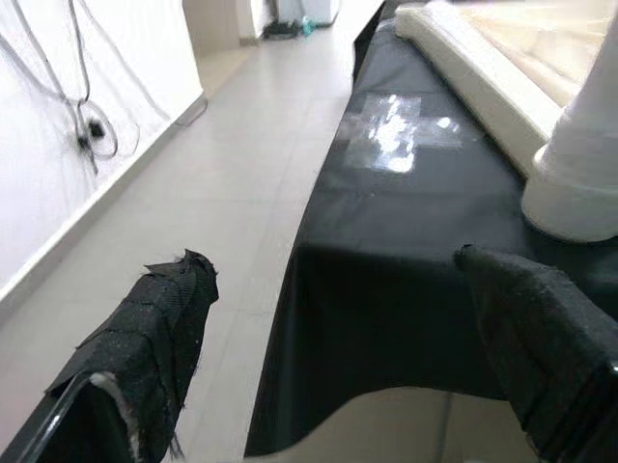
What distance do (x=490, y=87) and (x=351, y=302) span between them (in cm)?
24.0

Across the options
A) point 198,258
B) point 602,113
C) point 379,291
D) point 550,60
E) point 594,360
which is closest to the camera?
point 594,360

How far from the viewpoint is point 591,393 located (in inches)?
2.40

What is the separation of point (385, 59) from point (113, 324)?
21.57 inches

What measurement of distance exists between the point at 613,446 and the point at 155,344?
0.248 feet

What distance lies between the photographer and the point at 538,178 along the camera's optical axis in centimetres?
22.9

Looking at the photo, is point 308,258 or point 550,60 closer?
point 308,258

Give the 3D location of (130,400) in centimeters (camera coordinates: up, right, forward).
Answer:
(-2.7, -2.8, 6.1)

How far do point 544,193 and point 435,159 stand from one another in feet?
0.332

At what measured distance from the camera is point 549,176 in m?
0.221

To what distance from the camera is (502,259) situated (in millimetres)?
90

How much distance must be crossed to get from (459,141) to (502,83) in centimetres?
6.8

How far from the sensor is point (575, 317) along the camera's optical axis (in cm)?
6.7

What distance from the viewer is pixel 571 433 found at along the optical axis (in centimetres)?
6.4

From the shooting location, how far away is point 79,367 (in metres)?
0.060

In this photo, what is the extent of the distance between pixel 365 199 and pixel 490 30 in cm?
40.4

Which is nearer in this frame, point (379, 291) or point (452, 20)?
point (379, 291)

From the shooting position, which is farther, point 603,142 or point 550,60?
point 550,60

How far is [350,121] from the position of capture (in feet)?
1.259

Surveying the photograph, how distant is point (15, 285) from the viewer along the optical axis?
3.886 ft

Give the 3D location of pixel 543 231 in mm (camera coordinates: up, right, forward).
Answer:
(0, 143, 236)

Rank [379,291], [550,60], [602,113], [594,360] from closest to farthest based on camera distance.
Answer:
[594,360], [602,113], [379,291], [550,60]

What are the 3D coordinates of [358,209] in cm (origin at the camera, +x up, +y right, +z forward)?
(1.5, 3.4, 26.9)
